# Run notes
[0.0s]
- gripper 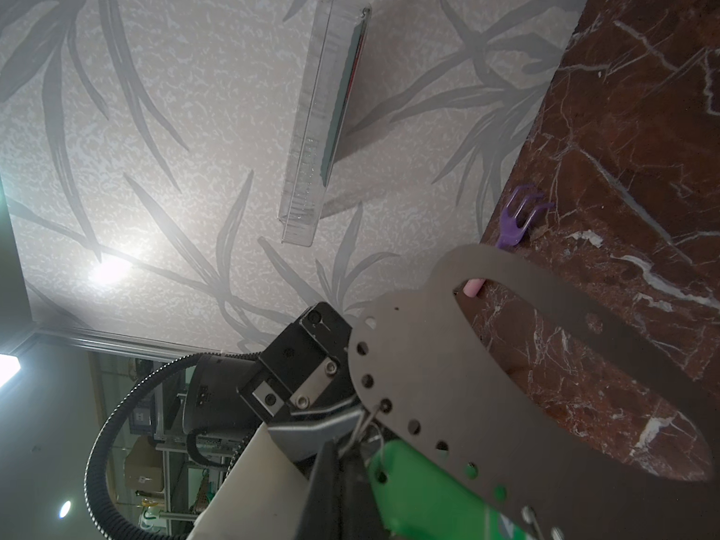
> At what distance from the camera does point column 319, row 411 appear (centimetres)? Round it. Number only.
13
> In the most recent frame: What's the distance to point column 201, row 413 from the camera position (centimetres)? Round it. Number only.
21
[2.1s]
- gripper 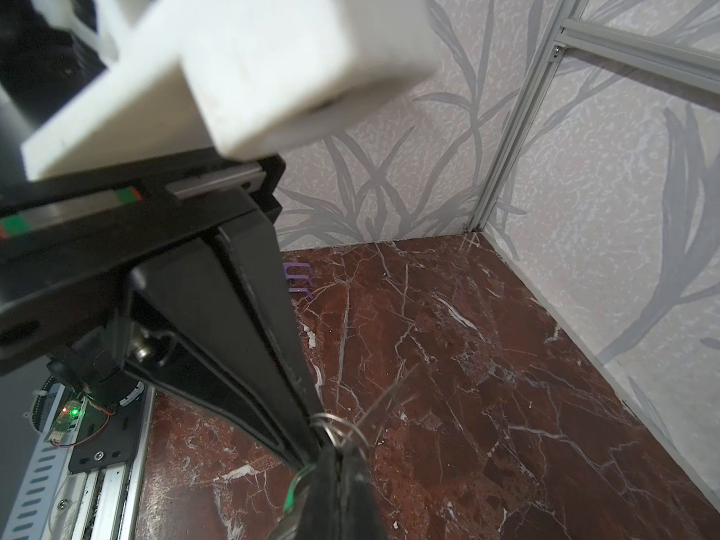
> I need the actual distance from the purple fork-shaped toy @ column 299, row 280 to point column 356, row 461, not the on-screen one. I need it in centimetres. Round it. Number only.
54
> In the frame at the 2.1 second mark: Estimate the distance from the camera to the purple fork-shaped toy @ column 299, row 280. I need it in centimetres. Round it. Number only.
61
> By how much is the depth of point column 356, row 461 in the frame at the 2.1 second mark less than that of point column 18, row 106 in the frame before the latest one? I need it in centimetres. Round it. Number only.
44
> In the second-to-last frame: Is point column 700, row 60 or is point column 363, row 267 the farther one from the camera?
point column 363, row 267
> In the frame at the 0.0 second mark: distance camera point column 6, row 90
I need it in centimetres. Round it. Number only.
51
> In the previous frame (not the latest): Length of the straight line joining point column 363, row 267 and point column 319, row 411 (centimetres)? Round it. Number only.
61
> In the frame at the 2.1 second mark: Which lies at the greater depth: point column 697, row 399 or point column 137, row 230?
point column 697, row 399
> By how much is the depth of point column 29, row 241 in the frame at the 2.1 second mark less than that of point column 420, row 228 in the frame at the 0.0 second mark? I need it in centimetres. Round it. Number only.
65
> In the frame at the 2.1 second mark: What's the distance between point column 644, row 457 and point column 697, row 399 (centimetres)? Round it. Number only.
11
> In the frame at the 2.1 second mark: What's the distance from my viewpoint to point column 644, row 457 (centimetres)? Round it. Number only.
48
